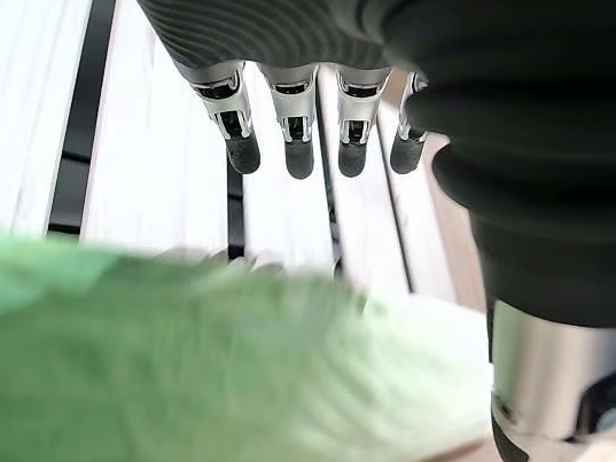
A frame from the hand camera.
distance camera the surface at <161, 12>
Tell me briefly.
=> About 0.080m.
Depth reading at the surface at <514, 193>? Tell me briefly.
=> It's about 0.059m away.
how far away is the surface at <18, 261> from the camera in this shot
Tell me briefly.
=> Close to 0.148m.
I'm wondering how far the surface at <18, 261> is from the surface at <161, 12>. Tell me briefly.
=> Roughly 0.122m in a straight line.
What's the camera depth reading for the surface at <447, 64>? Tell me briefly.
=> Depth: 0.058m.
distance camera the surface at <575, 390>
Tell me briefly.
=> Maybe 0.074m.
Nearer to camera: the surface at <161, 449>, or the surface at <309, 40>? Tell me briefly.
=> The surface at <309, 40> is the nearer one.
